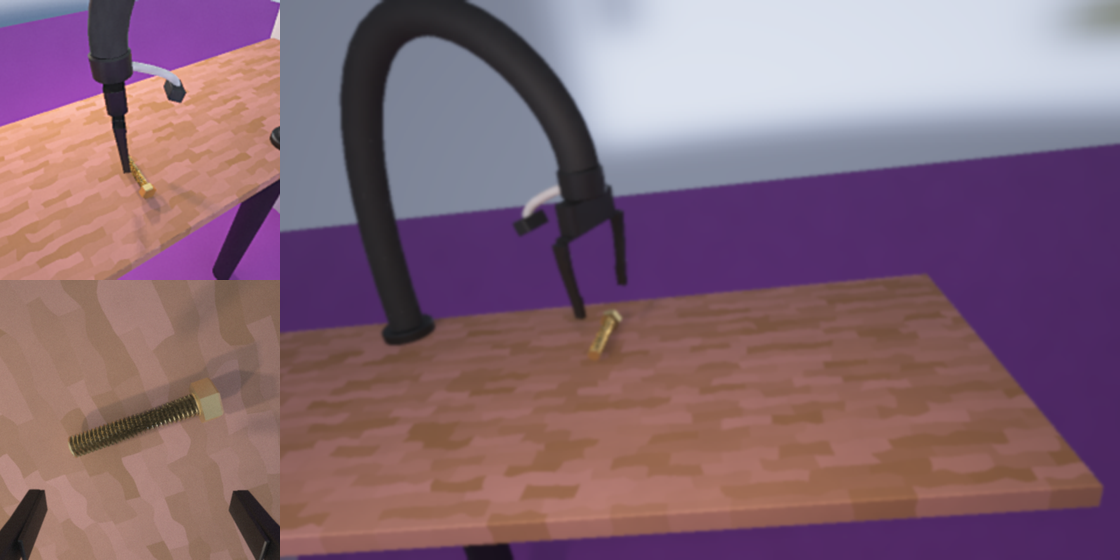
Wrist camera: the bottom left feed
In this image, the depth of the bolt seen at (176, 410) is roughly 19.2 centimetres.
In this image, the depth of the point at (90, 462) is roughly 22.8 centimetres.
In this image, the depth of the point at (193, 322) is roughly 19.2 centimetres.
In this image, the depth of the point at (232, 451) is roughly 23.6 centimetres.
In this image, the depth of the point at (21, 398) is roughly 20.1 centimetres.
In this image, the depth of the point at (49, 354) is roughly 19.0 centimetres.
